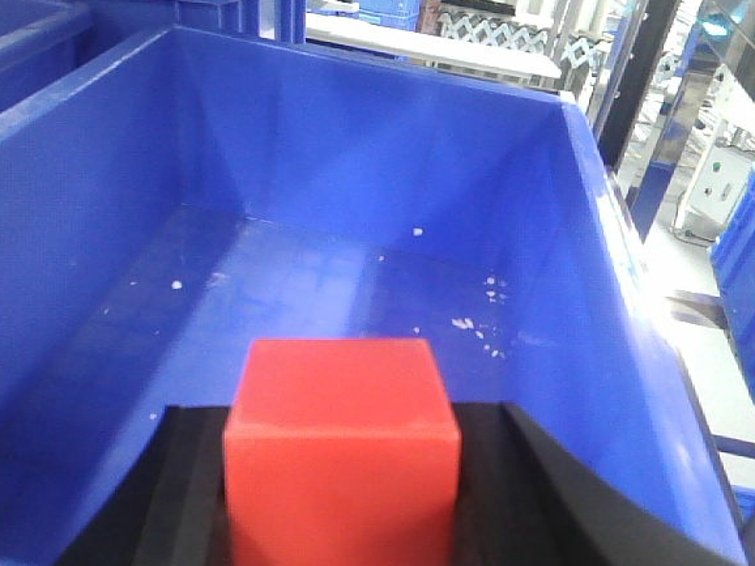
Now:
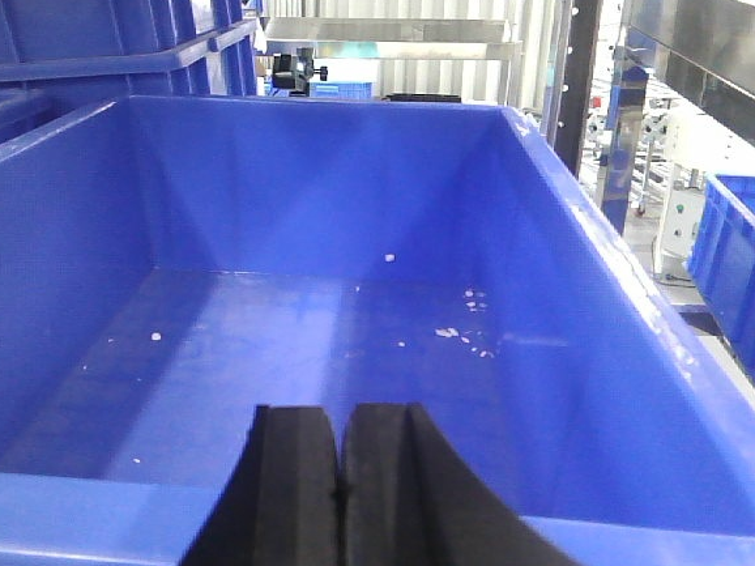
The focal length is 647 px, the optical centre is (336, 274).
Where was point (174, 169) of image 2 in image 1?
[213, 108]
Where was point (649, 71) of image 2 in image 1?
[721, 58]
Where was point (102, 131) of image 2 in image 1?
[145, 67]
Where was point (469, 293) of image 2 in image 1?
[491, 280]
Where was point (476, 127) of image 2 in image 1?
[531, 117]
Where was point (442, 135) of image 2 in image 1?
[495, 119]
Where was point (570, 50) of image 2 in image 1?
[645, 16]
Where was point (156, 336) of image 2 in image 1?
[177, 285]
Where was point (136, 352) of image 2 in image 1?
[156, 300]
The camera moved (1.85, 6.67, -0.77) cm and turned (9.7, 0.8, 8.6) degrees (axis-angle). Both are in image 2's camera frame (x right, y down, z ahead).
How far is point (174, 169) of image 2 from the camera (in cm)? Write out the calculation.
Same point in image 1: (213, 108)
Lens distortion: small
Without the rotation = (213, 108) rotated by (-9.7, -0.8, -8.6) degrees = (192, 240)
Shift in y = 240 - 169 = 71 px
Pixels from centre = 240 - 274 = -34 px
Depth = (focal length * move down - pixels from centre * move ahead) / shift = (647 * 6.67 - (-34) * (-0.77)) / 71 = (4315.49 - 26.18) / 71 = 4289.31 / 71 = 60.4 cm
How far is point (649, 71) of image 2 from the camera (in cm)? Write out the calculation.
Same point in image 1: (721, 58)
Lens distortion: small
Without the rotation = (721, 58) rotated by (-9.7, -0.8, -8.6) degrees = (665, 124)
Shift in y = 124 - 71 = 53 px
Pixels from centre = 124 - 274 = -150 px
Depth = (focal length * move down - pixels from centre * move ahead) / shift = (647 * 6.67 - (-150) * (-0.77)) / 53 = (4315.49 - 115.5) / 53 = 4199.99 / 53 = 79.2 cm
